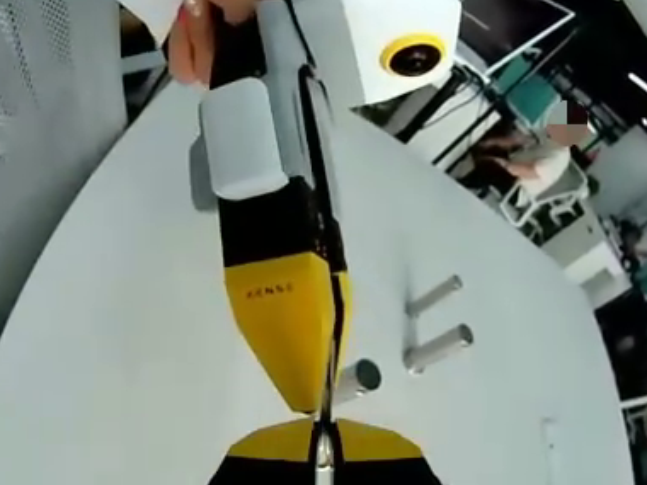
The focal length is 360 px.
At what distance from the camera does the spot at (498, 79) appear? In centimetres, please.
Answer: 164.5
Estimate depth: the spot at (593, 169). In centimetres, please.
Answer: 392.6
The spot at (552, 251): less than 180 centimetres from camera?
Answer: no
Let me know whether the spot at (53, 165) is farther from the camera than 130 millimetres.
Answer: yes
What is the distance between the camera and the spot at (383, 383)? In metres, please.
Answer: 0.275
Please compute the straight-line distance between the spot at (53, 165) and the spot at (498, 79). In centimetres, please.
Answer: 200.7
